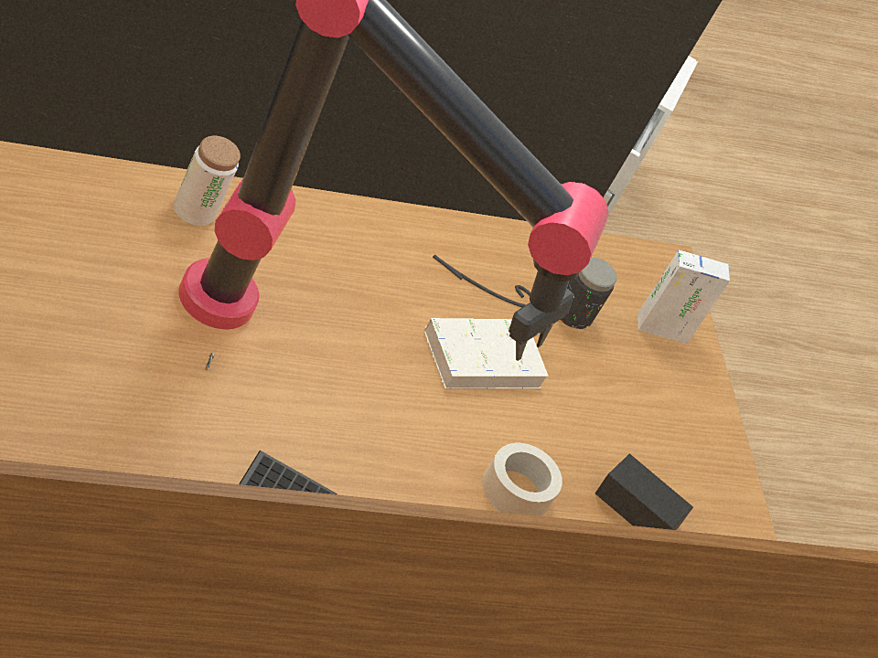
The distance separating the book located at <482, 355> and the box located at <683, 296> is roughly 0.38 m.
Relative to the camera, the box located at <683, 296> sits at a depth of 4.08 m.
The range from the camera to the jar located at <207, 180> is 3.84 m.
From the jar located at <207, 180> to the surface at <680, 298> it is 0.81 m.
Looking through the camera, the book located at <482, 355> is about 3.92 m away.
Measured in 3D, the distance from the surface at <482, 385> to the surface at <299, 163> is 0.53 m.
